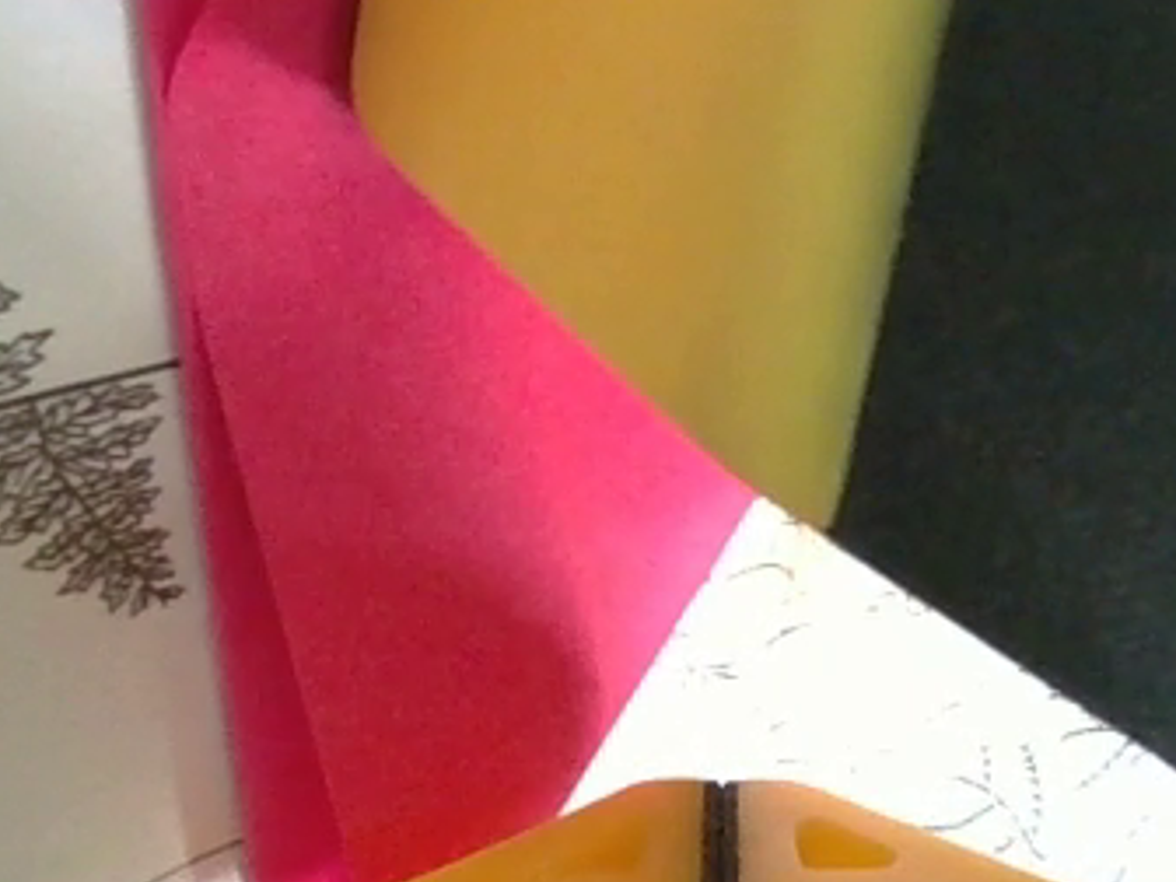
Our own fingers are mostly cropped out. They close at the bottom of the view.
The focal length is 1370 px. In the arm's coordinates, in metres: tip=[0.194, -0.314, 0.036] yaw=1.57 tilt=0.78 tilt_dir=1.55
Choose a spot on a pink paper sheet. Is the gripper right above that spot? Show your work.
Pink paper sheet: at (460, 533)
Going straight down, the gripper lands at: (531, 697)
Error right in the picture ≈ -0.005 m
Error up in the picture ≈ 0.018 m
Picture right, in the arm's axes = (cos(yaw), sin(yaw)) = (cos(1.57), sin(1.57)) = (0.001, 1.000)
Picture up, in the arm's axes = (-sin(yaw), cos(yaw)) = (-1.000, 0.001)
Move = error right * picture right + error up * picture up = -0.005 * (0.001, 1.000) + 0.018 * (-1.000, 0.001) = (-0.018, -0.005) m
Target = tip + move = (0.194, -0.314) + (-0.018, -0.005) = (0.176, -0.319) m
Distance to move = sqrt((-0.018)^2 + (-0.005)^2) = 0.019 m
Lined up (within 0.02 m)? 0.019 < 0.02, so yes
